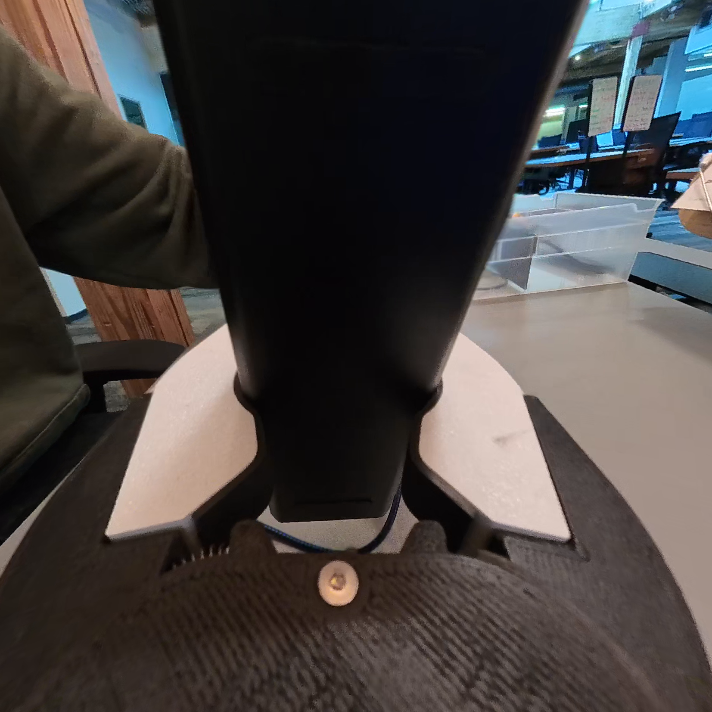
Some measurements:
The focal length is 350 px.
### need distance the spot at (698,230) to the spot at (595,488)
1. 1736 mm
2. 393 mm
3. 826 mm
2

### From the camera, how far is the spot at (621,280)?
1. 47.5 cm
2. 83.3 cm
1

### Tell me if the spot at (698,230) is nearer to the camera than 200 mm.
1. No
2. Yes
1

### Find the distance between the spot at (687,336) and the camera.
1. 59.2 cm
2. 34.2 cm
2

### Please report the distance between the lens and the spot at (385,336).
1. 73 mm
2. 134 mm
1

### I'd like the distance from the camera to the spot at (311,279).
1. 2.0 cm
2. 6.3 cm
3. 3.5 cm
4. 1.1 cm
2

